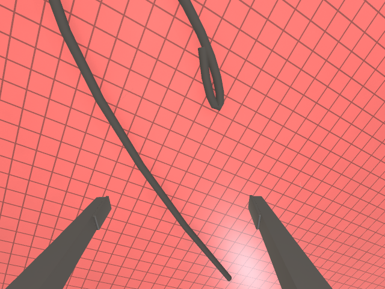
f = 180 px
Prompt: Compute the norm of the vector from the spot at (78, 212) to the spot at (177, 34). Measure in mm.
Response: 185 millimeters

Prompt: Find the depth of the spot at (28, 41). Measure in mm.
Response: 128 millimeters

Prompt: Tell me the distance between the spot at (109, 168) and the spot at (28, 41). Measure in mm.
Response: 109 millimeters

Prompt: So how far is the spot at (337, 225) from the spot at (303, 117)? Measure in mm.
Response: 158 millimeters

